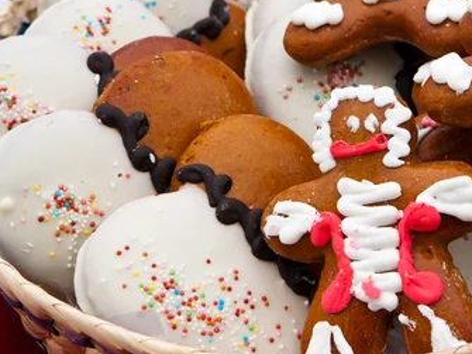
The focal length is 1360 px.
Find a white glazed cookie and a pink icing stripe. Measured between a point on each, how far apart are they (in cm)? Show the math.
White glazed cookie: at (188, 281), depth ≈ 46.8 cm
Pink icing stripe: at (344, 272), depth ≈ 45.7 cm
Difference in the image plane ≈ 5.4 cm
Depth difference = 46.8 - 45.7 = 1.1 cm
Straight-line distance = sqrt(difference in the image plane^2 + depth difference^2) = sqrt(5.4^2 + 1.1^2) = 5.5 cm
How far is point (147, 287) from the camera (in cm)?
46.6
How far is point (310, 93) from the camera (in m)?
0.544
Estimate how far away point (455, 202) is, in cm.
46.0
